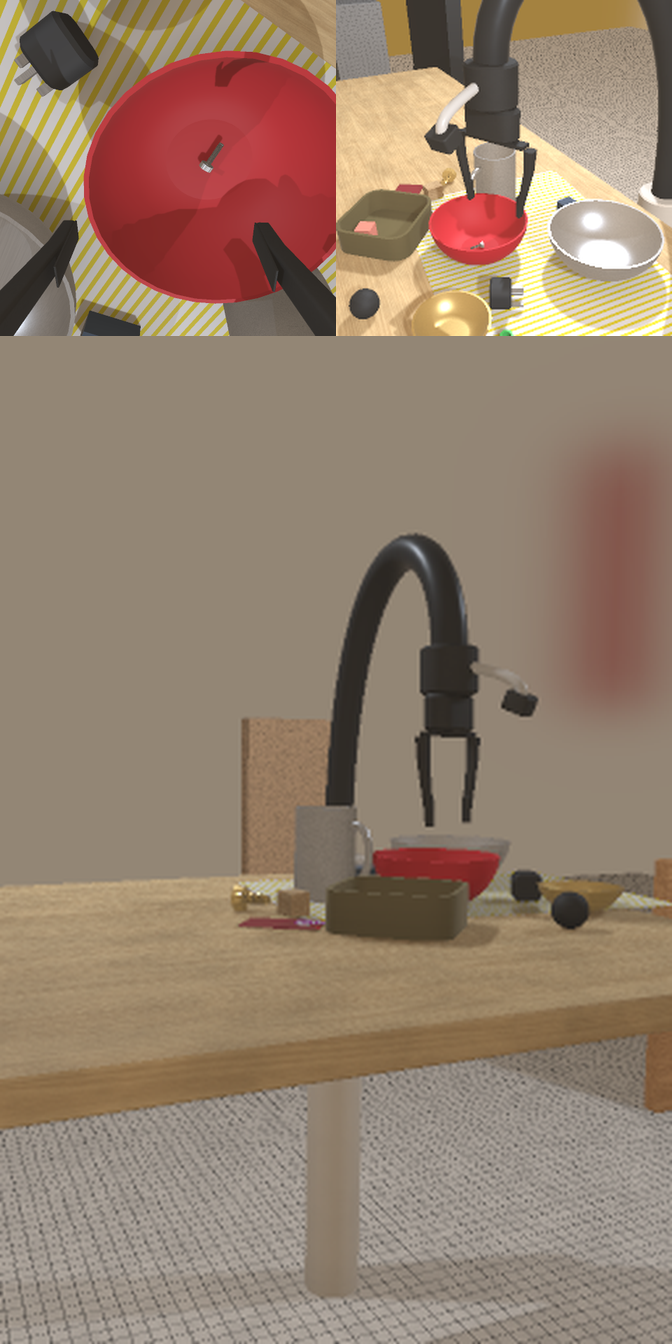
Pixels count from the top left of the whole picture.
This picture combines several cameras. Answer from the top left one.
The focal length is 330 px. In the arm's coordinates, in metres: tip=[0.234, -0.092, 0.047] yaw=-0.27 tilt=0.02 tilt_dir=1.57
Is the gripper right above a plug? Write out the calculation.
Plug: pixel (55, 53)
Going straight down, the gripper lands at: (165, 162)
Offset right in the picture ≈ -0.062 m
Offset up in the picture ≈ 0.077 m
Picture right, in the arm's axes = (cos(yaw), sin(yaw)) = (cos(-0.27), sin(-0.27)) = (0.964, -0.267)
Picture up, in the arm's axes = (-sin(yaw), cos(yaw)) = (0.267, 0.964)
Move = offset right × picture right + offset up × picture up = -0.062 × (0.964, -0.267) + 0.077 × (0.267, 0.964) = (-0.039, 0.091) m
New position = tip + move = (0.234, -0.092) + (-0.039, 0.091) = (0.195, -0.001) m
Distance to move = √((-0.039)² + 0.091²) = 0.099 m
Lined up (within 0.02 m)? 0.099 ≥ 0.02, so no
